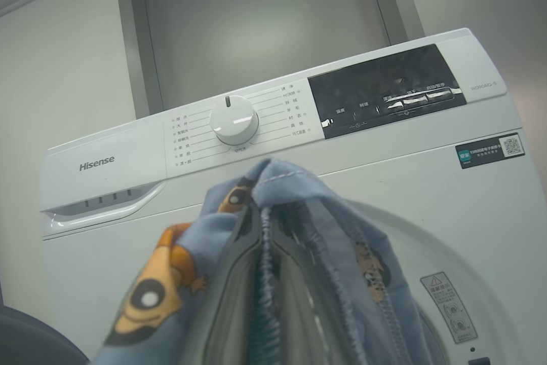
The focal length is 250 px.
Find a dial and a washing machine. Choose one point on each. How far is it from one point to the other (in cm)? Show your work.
Dial: at (232, 117), depth: about 28.9 cm
Washing machine: at (444, 145), depth: about 26.6 cm
Gap in the image plane: about 23.8 cm
Depth gap = 28.9 - 26.6 = 2.3 cm
Distance = sqrt(gap in the image plane^2 + depth gap^2) = sqrt(23.8^2 + 2.3^2) = 23.9 cm
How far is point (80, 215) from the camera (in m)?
0.317
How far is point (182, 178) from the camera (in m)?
0.307
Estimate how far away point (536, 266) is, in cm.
23.4
